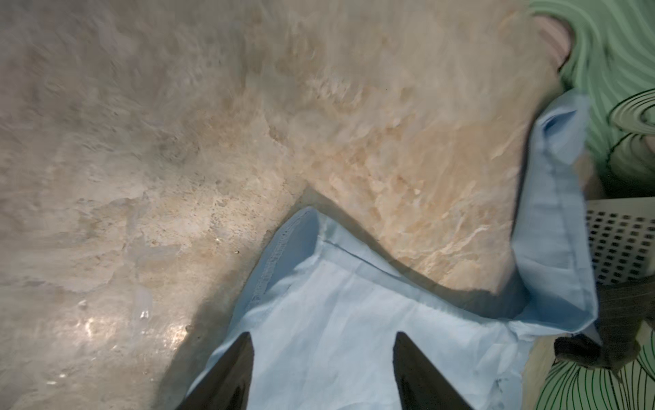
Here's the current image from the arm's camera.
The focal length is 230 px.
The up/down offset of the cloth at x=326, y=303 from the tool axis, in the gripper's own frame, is 47 mm down.
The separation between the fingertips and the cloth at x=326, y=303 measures 78 mm.
